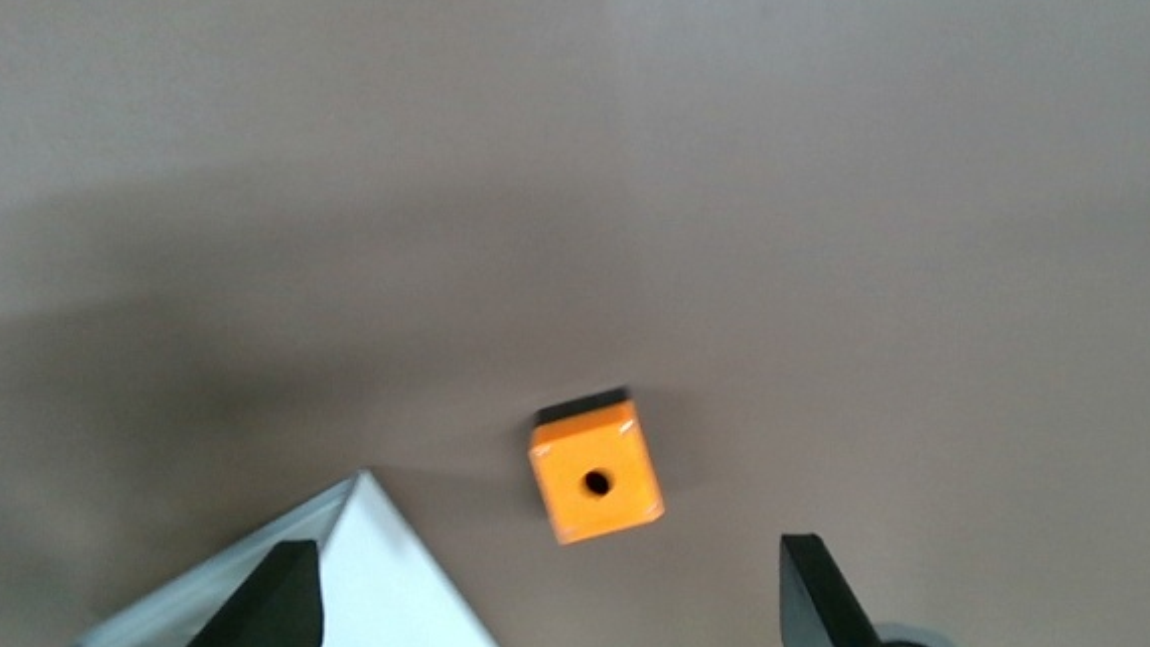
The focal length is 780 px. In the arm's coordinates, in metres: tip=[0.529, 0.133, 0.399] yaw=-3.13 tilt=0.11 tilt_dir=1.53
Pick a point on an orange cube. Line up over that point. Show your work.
Orange cube: pixel (591, 460)
Where the gripper would land: (585, 228)
Offset right in the picture ≈ 0.003 m
Offset up in the picture ≈ -0.150 m
Picture right, in the arm's axes = (cos(yaw), sin(yaw)) = (cos(-3.13), sin(-3.13)) = (-1.000, -0.012)
Picture up, in the arm's axes = (-sin(yaw), cos(yaw)) = (0.012, -1.000)
Move = offset right × picture right + offset up × picture up = 0.003 × (-1.000, -0.012) + (-0.150) × (0.012, -1.000) = (-0.005, 0.150) m
Target = tip + move = (0.529, 0.133) + (-0.005, 0.150) = (0.524, 0.283) m
Length of the move = √((-0.005)² + 0.150²) = 0.150 m
Lined up already (within 0.02 m)? 0.150 ≥ 0.02, so no
